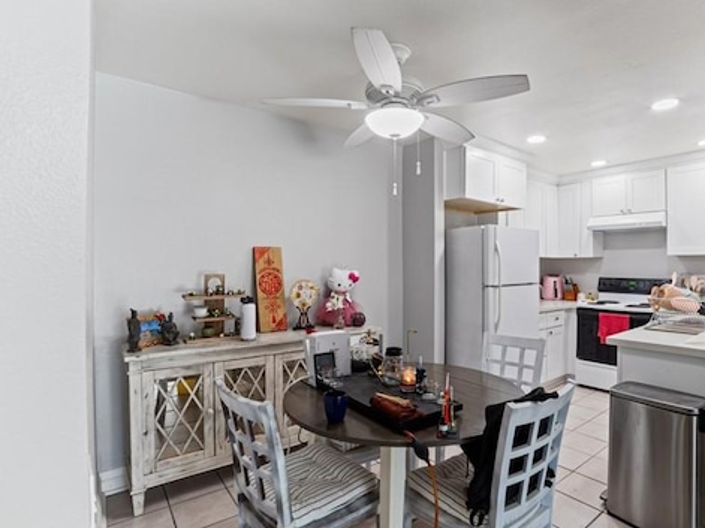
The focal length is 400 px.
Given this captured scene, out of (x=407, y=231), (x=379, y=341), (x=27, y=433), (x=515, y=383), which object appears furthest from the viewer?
(x=407, y=231)

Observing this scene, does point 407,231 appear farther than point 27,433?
Yes

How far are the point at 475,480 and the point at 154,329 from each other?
199cm

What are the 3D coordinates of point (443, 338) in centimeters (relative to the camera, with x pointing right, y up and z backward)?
(83, -67, -348)

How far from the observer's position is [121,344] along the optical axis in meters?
2.56

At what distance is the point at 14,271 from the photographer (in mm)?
554

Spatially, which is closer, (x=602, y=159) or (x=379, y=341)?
(x=379, y=341)

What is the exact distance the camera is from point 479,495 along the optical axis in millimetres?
1318

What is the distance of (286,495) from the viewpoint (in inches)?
52.2

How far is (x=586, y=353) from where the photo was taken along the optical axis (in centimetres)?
397

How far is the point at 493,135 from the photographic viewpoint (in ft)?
10.9

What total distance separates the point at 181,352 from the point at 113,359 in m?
0.50

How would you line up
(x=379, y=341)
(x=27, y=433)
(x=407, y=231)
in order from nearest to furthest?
(x=27, y=433)
(x=379, y=341)
(x=407, y=231)

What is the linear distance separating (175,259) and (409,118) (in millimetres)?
1772

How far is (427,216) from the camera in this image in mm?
3448

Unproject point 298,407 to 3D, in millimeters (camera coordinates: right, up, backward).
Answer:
(-211, -593, -1674)

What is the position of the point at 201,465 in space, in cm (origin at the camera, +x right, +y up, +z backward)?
(-86, -118, -243)

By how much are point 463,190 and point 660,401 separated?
6.84 feet

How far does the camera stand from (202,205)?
281cm

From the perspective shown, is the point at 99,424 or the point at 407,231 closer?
the point at 99,424

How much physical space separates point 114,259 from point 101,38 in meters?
1.17

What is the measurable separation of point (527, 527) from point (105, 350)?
7.92 feet

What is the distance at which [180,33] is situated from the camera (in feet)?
6.67
